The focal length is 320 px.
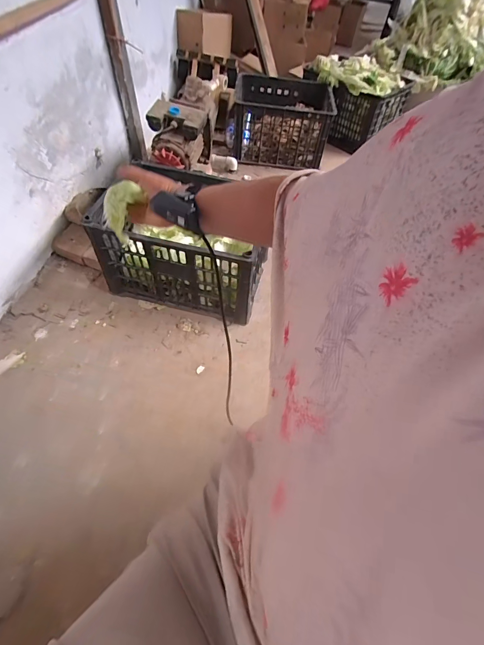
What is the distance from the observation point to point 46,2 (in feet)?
2.777

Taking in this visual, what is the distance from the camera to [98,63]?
108.0 centimetres

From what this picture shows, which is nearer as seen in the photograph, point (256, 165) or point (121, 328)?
point (121, 328)

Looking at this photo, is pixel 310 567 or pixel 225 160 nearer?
pixel 310 567

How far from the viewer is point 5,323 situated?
981 millimetres

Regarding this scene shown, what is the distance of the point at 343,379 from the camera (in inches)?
7.30

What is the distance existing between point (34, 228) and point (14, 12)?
497mm

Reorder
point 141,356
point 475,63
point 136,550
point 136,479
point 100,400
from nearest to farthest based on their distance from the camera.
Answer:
1. point 136,550
2. point 136,479
3. point 100,400
4. point 141,356
5. point 475,63

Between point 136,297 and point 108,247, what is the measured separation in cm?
18.9

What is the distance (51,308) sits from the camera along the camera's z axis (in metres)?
1.022

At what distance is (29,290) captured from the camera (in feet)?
3.470

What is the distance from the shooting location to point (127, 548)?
0.652 metres

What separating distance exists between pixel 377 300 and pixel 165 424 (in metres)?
0.759

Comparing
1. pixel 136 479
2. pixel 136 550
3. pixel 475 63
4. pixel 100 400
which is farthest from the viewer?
pixel 475 63

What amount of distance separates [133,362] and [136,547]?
0.458 metres

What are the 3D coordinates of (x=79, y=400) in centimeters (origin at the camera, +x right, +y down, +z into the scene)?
(-42.0, 20.5, 84.6)

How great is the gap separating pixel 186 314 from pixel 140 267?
0.193 m

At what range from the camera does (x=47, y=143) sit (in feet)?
3.288

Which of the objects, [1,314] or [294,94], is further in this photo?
[294,94]

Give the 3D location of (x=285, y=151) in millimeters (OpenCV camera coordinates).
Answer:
(184, -715, 1389)

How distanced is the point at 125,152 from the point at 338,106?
90.1cm

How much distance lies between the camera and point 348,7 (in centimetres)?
176.1

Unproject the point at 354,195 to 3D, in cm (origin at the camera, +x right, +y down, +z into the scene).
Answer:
(7.0, -7.8, 20.3)
